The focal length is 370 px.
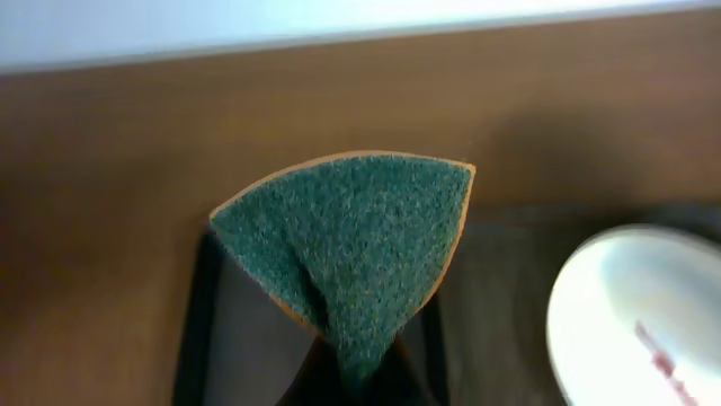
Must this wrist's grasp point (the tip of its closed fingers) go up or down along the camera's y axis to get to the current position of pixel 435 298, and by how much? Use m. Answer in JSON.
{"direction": "down", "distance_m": 0.045}

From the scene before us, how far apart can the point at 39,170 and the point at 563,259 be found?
532mm

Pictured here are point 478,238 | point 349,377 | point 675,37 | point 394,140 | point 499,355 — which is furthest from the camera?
point 675,37

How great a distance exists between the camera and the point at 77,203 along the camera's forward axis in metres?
0.36

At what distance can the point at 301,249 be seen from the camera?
0.08 metres

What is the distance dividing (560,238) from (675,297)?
95 mm

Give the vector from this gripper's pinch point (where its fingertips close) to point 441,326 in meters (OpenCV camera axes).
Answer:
(0.066, 0.066, 0.203)

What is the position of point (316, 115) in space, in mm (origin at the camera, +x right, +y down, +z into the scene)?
(-51, -98, 406)

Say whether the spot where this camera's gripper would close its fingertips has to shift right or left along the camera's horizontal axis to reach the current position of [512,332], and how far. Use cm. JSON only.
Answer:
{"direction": "right", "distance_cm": 12.4}

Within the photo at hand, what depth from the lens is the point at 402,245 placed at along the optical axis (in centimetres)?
8.0

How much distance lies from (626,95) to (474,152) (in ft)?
0.65

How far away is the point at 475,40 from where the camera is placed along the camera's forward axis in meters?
0.46

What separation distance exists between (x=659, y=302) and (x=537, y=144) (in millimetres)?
177

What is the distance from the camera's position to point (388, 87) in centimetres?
42.3

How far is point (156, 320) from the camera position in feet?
1.02

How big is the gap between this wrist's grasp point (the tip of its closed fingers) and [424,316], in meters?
0.22

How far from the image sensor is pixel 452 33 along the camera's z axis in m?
0.46

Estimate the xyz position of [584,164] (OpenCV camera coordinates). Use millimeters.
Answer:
(227, -41, 370)

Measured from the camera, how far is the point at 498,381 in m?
0.28

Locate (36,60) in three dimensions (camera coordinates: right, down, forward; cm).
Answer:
(-40.0, -17.7, 44.6)

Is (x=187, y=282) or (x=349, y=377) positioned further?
(x=187, y=282)

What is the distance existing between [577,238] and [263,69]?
387 millimetres

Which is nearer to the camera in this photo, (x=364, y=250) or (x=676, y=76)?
(x=364, y=250)

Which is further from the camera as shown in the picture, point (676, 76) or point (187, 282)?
point (676, 76)

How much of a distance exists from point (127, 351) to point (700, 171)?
1.832 feet

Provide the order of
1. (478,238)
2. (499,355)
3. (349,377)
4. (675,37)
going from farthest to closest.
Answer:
(675,37)
(478,238)
(499,355)
(349,377)

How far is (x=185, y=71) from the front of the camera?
0.44 m
